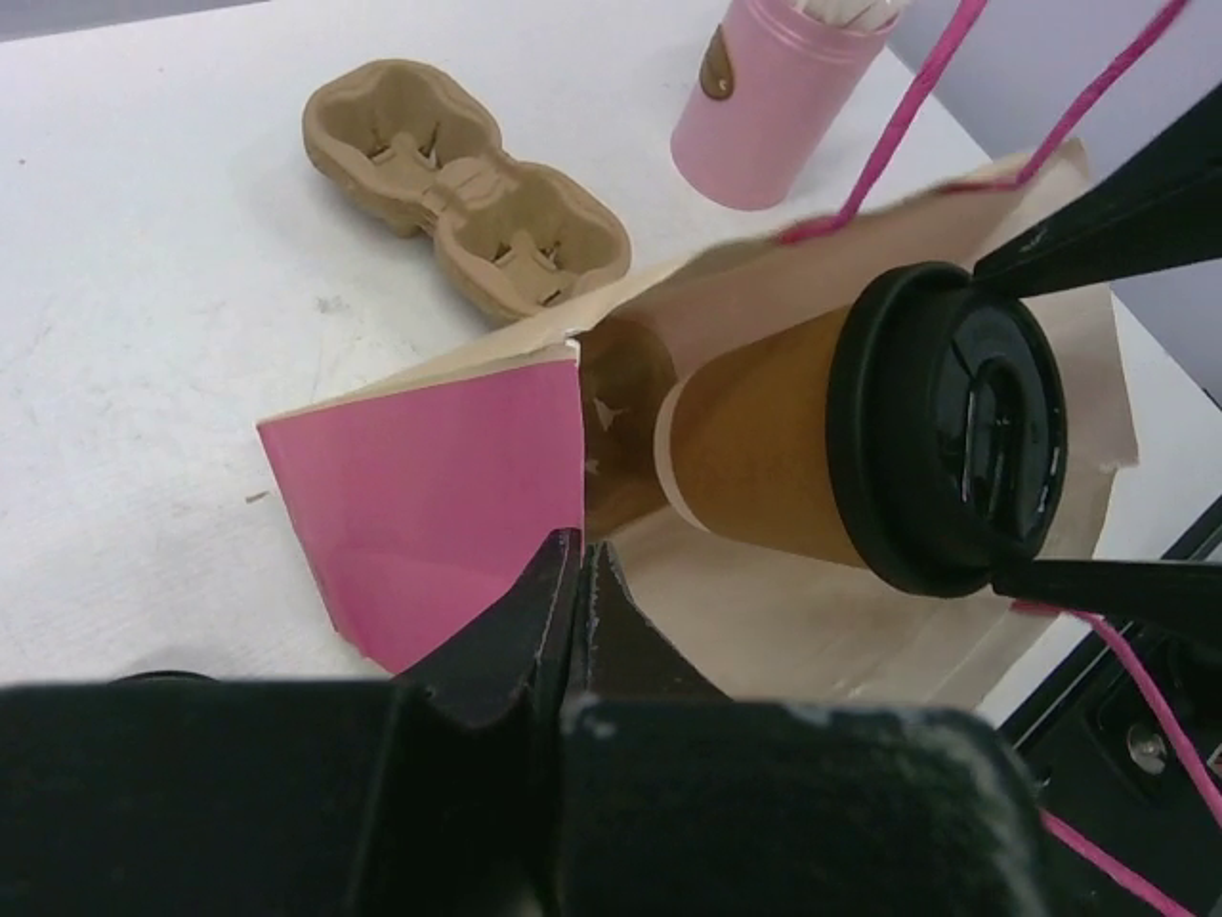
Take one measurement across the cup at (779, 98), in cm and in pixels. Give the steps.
Real size: about 9.9 cm
Edges: (705, 59), (830, 125)
Apparent size = sqrt((830 - 705)^2 + (125 - 59)^2) = 141 px
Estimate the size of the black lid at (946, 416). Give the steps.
Real size: about 8.0 cm
Edges: (946, 264), (946, 597)
Apparent size = 597 - 264 = 333 px
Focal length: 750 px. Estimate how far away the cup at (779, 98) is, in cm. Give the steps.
Distance = focal length * real size / apparent size = 750 * 9.9 / 141 = 52.7 cm
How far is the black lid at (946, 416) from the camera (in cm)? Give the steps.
Distance = focal length * real size / apparent size = 750 * 8.0 / 333 = 18.0 cm
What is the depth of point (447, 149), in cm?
48.7
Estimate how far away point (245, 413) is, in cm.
41.7
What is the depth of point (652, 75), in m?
0.63
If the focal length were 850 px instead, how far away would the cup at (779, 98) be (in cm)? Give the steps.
Distance = focal length * real size / apparent size = 850 * 9.9 / 141 = 59.7 cm
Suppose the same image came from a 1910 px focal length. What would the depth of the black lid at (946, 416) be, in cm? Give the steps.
Distance = focal length * real size / apparent size = 1910 * 8.0 / 333 = 45.9 cm
